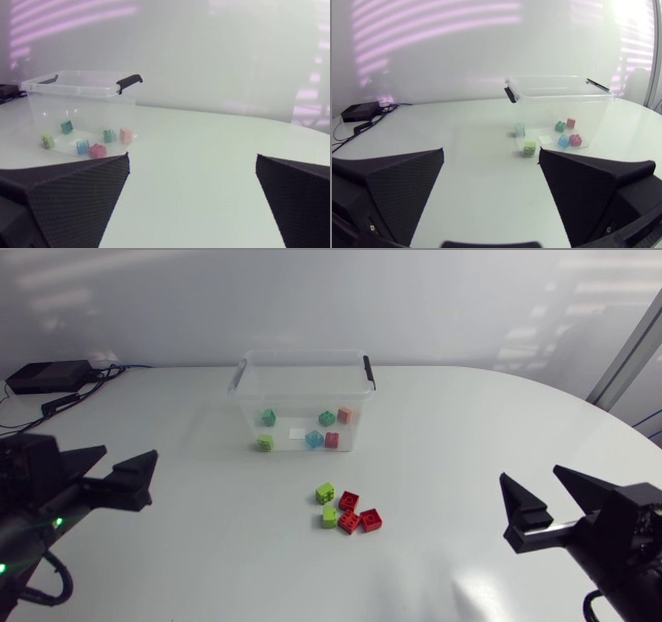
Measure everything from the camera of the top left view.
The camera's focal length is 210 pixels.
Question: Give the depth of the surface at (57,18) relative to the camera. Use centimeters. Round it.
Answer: 81 cm or so.

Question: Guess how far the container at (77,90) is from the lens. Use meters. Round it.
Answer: The depth is 0.36 m.

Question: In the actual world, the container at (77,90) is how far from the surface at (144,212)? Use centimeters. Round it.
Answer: 25 cm

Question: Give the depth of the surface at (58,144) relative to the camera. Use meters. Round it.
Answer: 0.48 m, roughly.

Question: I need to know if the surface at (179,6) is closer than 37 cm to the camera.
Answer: no

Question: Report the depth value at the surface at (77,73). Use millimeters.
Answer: Roughly 558 mm from the viewpoint.

